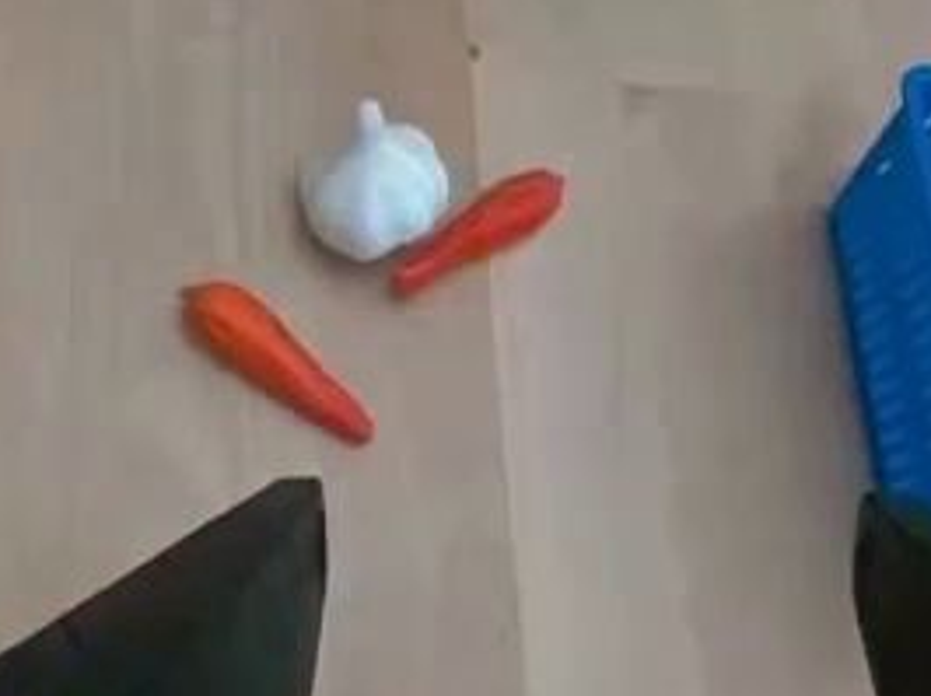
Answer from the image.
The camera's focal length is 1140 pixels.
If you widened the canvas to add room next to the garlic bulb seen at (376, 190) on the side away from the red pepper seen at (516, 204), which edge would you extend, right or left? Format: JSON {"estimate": "left"}
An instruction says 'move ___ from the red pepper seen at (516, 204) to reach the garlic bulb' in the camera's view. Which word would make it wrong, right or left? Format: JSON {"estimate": "right"}
